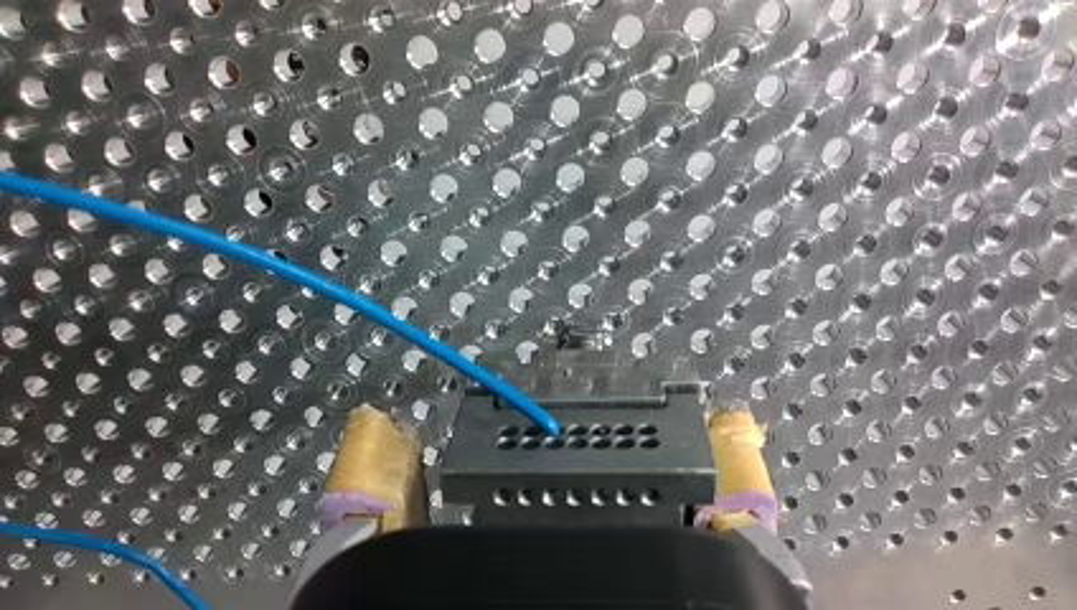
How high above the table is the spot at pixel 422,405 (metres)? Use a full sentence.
The spot at pixel 422,405 is 0.000 m above the table.
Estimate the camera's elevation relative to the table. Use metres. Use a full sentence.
The camera is 0.232 m above the table.
